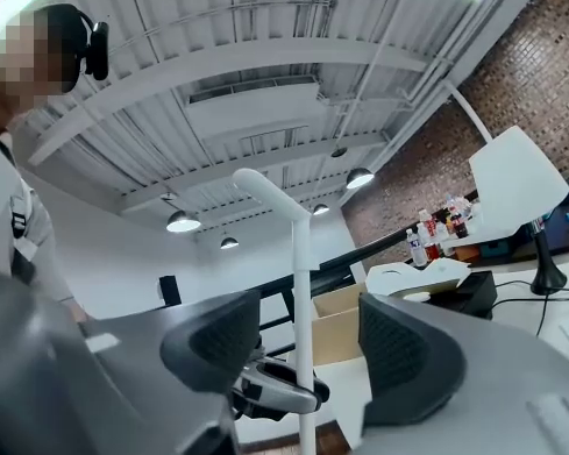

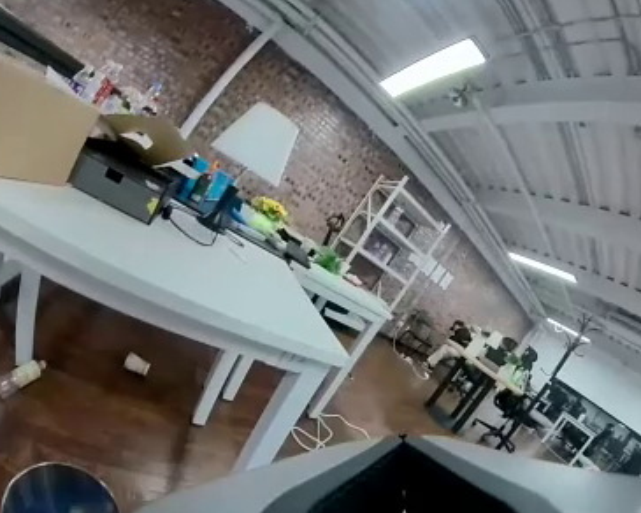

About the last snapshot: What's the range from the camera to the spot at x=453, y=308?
Around 4.67 metres.
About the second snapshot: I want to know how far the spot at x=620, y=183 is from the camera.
Close to 1.53 metres.
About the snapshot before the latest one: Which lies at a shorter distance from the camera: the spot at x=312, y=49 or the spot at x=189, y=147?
The nearer one is the spot at x=312, y=49.
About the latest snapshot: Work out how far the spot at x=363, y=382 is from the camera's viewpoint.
Somewhere near 2.23 metres.
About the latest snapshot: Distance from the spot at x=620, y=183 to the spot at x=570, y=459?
roughly 4.87 metres
